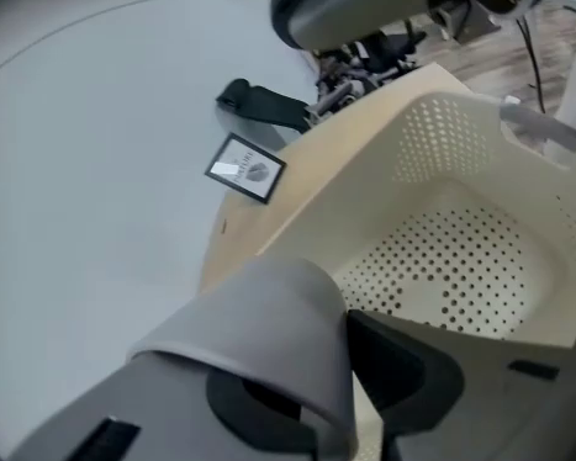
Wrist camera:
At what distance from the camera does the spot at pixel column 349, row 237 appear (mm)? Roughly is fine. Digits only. 228
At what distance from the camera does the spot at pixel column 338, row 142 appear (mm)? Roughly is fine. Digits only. 392
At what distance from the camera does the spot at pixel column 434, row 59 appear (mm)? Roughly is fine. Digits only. 1103
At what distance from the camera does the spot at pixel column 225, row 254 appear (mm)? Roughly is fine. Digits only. 590
